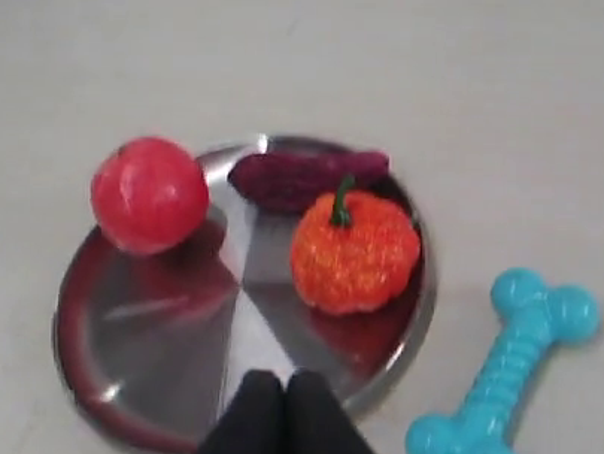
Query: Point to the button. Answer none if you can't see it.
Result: none
